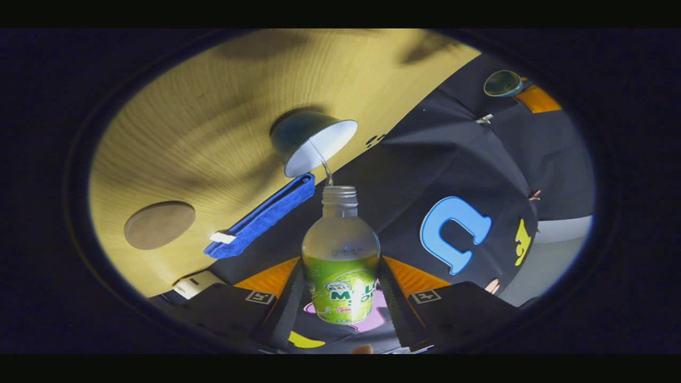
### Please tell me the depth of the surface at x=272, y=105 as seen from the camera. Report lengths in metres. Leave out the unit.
0.097

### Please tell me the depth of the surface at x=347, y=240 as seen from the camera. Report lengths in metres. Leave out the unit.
0.112

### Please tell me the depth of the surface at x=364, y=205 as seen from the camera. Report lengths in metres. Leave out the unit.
0.571

